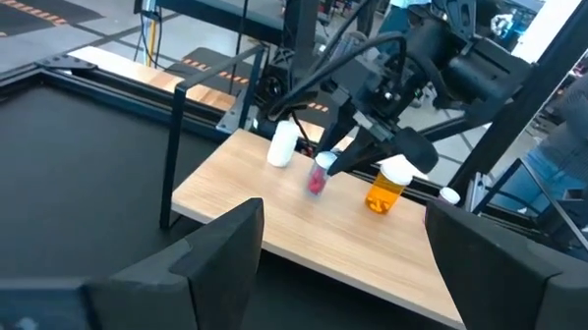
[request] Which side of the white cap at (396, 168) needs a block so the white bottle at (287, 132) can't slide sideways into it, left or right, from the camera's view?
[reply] Left
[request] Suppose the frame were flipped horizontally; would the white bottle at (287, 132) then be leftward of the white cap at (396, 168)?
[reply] No
